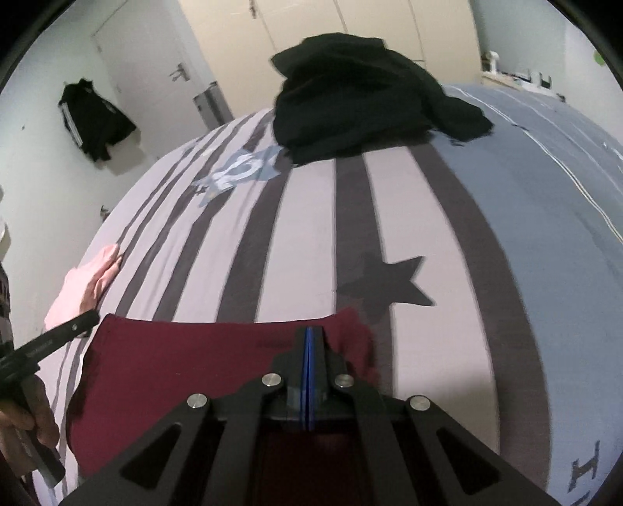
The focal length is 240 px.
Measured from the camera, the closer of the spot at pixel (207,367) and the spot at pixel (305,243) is the spot at pixel (207,367).
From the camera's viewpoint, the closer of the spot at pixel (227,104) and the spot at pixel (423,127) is the spot at pixel (423,127).
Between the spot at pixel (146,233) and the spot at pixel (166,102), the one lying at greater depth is the spot at pixel (166,102).
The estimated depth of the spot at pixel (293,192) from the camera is 27.4 centimetres.
